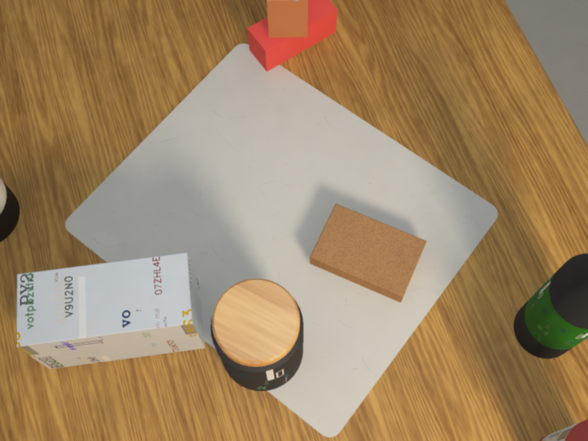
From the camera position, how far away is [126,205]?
794 millimetres

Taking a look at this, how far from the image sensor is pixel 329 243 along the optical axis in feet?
2.466

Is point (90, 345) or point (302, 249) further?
point (302, 249)

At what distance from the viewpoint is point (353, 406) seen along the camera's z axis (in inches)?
27.93

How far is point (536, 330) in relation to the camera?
681 millimetres

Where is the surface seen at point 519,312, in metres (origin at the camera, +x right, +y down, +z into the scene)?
(0.223, 0.091, 0.731)

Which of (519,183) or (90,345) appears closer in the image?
(90,345)

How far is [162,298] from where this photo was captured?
65.4 cm

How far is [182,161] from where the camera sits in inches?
32.08

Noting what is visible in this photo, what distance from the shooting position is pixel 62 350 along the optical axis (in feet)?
2.202

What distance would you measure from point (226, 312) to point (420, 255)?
226mm

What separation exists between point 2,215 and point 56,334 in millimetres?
178

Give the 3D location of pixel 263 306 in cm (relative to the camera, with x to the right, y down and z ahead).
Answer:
(-2.6, 7.4, 62.8)

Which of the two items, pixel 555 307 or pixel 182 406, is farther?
pixel 182 406

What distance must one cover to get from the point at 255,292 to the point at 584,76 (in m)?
1.554

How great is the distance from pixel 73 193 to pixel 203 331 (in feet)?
0.708

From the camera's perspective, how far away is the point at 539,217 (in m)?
0.787
